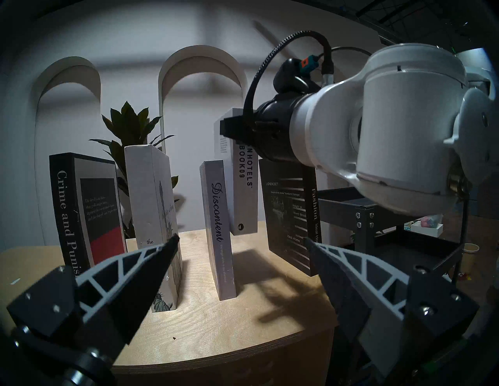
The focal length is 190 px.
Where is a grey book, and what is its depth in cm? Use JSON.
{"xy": [212, 169], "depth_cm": 29.6}
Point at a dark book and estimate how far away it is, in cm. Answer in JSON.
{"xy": [288, 184], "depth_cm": 39.1}
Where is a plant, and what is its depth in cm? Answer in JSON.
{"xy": [130, 126], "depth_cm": 119.1}
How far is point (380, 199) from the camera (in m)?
0.117
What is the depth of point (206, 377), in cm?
20.9
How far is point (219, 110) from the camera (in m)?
1.825
